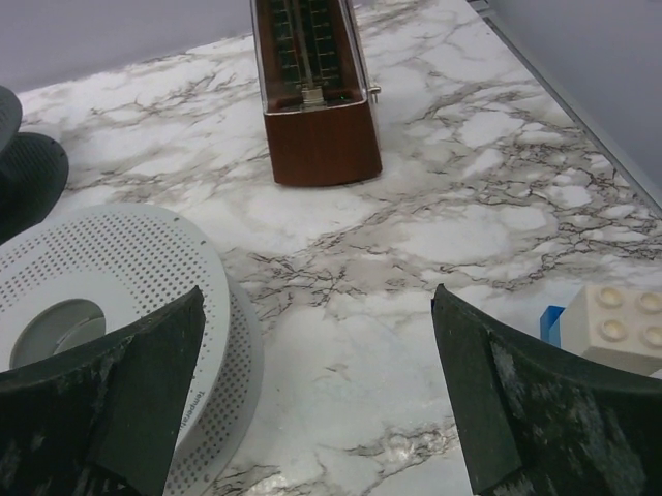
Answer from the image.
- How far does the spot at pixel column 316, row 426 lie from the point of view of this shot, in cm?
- 24.4 centimeters
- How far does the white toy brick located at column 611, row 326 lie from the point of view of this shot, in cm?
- 17.7 centimeters
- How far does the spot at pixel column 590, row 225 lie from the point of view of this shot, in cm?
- 29.3 centimeters
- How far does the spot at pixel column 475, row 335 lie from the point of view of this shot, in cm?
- 10.8 centimeters
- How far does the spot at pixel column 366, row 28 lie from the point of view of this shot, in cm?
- 48.1 centimeters
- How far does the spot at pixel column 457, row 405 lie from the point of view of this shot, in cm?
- 12.3 centimeters
